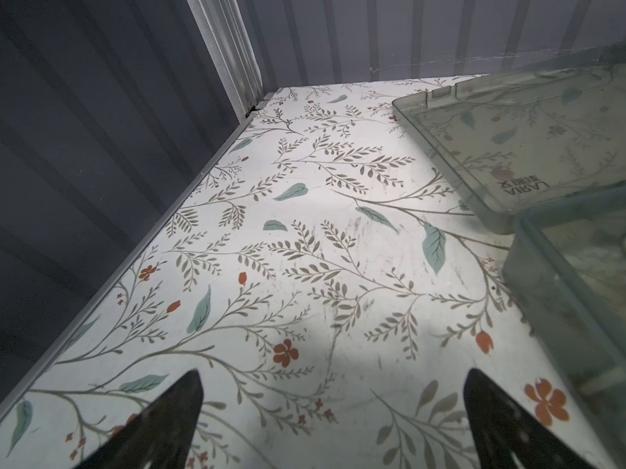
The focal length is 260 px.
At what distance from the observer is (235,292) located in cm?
18.7

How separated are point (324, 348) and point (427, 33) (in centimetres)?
38.3

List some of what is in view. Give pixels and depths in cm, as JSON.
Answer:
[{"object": "lid", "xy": [545, 133], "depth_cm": 21.1}]

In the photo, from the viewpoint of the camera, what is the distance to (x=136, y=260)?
232mm

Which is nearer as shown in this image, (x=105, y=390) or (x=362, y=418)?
(x=362, y=418)

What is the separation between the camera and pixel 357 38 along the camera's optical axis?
362 millimetres

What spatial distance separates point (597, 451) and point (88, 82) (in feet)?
1.443

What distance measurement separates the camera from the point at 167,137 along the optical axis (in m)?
0.356

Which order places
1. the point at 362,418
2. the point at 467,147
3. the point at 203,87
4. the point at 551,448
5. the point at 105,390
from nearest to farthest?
1. the point at 551,448
2. the point at 362,418
3. the point at 105,390
4. the point at 467,147
5. the point at 203,87

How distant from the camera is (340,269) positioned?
0.178 meters

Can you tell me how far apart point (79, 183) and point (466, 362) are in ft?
1.175

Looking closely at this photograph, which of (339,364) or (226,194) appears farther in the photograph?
(226,194)

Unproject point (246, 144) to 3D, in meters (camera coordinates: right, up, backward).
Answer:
(-0.076, 0.098, -0.314)

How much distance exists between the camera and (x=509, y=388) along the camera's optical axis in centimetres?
11.6

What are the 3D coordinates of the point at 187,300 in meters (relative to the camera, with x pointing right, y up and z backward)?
(-0.087, -0.044, -0.192)

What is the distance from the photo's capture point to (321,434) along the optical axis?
125 millimetres

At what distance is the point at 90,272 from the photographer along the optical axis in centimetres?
28.1

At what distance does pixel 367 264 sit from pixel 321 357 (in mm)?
63
